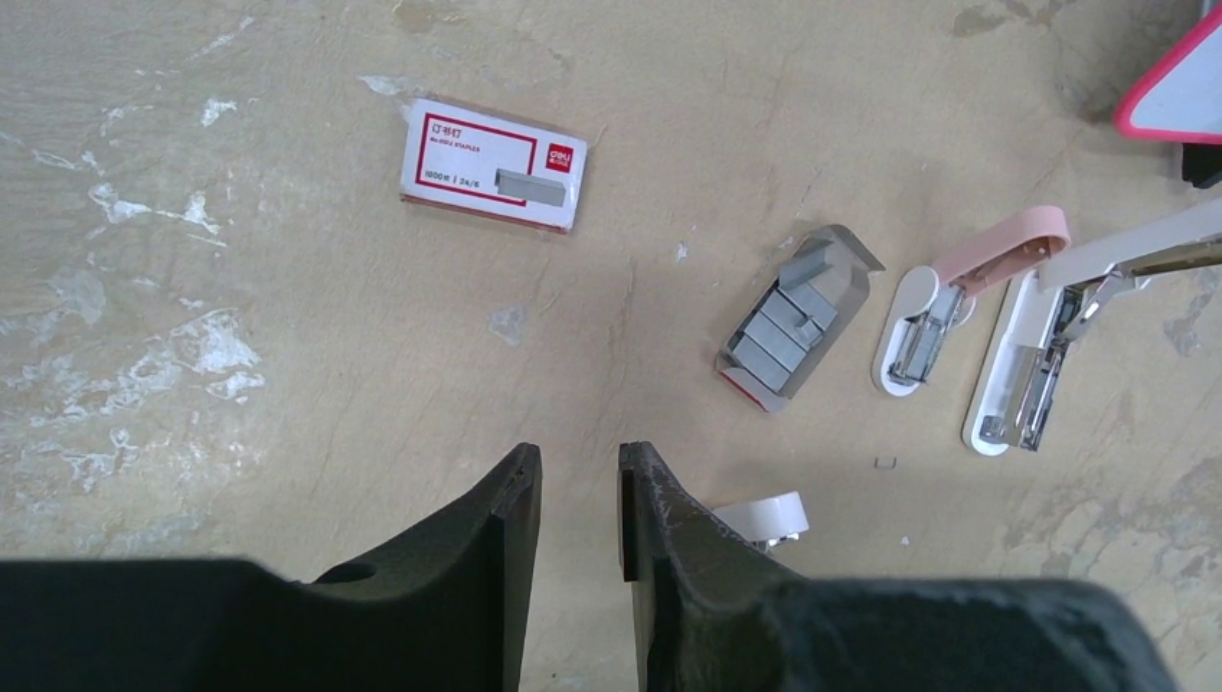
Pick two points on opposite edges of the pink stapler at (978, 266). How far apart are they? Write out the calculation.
Real size ~ 10.4 cm
Opposite edges: (872, 368), (1043, 206)
Apparent size = sqrt((1043 - 872)**2 + (368 - 206)**2) = 236 px
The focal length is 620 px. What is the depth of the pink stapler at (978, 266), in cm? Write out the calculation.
Depth = focal length * real size / apparent size = 620 * 10.4 / 236 = 27.3 cm
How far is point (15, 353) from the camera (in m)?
0.22
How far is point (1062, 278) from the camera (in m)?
0.31
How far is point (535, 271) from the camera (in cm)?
26.7
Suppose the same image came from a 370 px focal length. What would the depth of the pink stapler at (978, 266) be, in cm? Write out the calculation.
Depth = focal length * real size / apparent size = 370 * 10.4 / 236 = 16.3 cm
